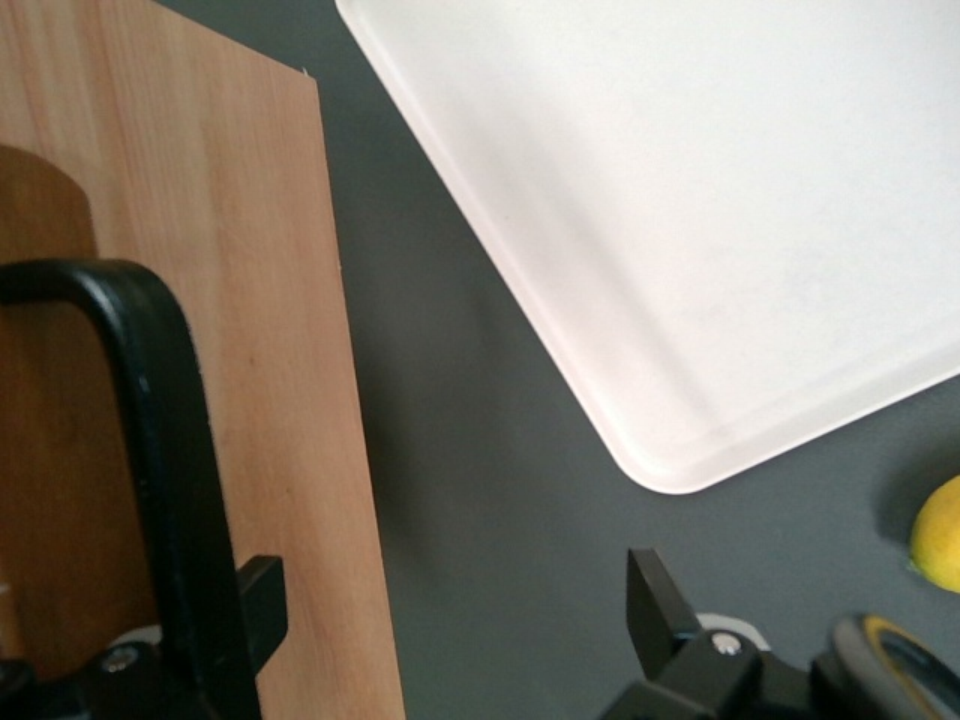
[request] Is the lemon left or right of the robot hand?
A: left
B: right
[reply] B
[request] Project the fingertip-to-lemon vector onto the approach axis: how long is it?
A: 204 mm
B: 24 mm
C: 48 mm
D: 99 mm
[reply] D
